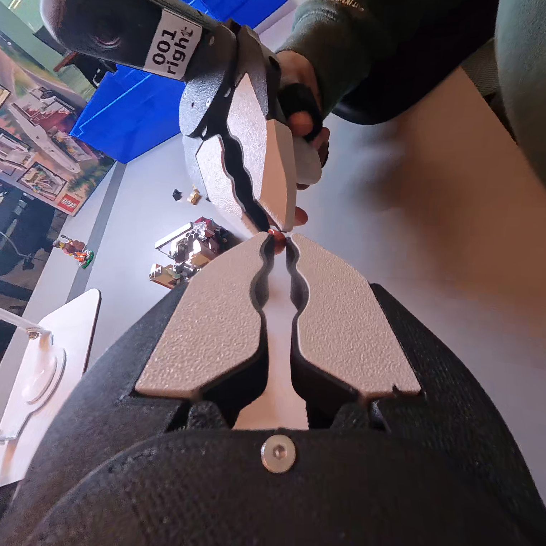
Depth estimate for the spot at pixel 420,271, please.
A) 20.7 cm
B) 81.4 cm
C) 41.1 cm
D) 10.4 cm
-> A) 20.7 cm
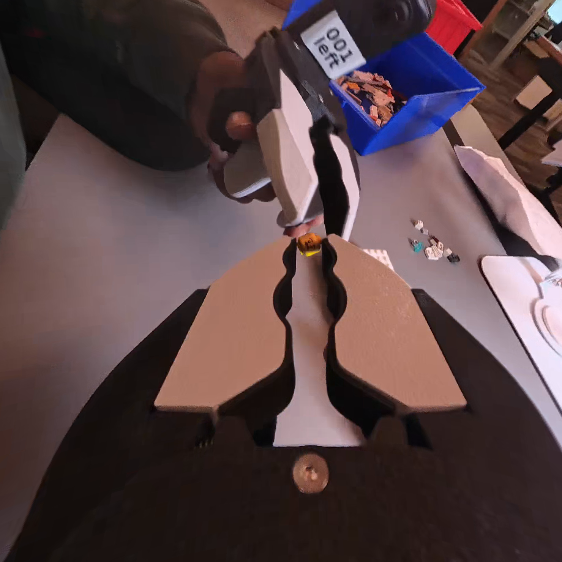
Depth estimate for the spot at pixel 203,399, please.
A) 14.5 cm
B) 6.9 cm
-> B) 6.9 cm
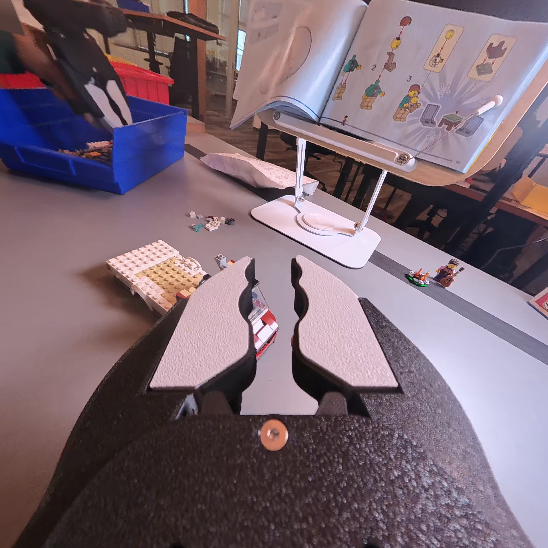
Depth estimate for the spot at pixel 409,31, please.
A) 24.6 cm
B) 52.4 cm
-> A) 24.6 cm
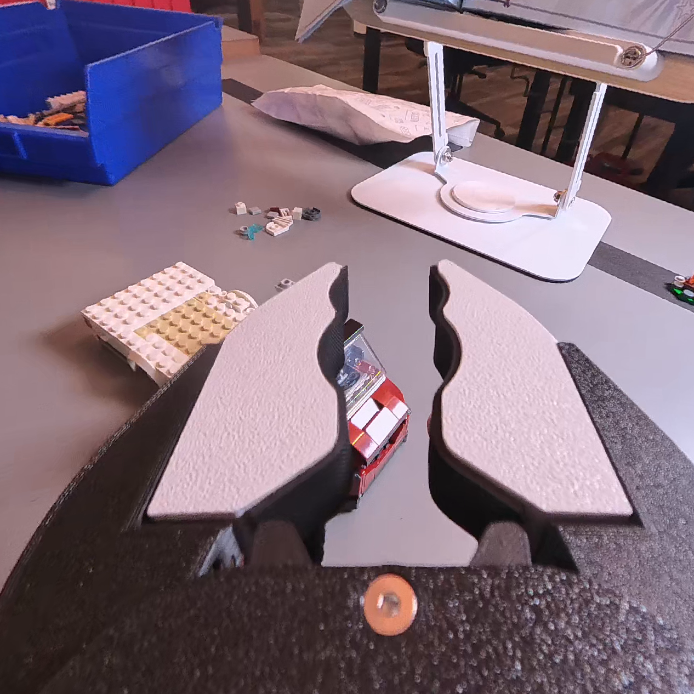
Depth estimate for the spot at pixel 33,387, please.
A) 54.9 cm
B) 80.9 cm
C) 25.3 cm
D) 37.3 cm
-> C) 25.3 cm
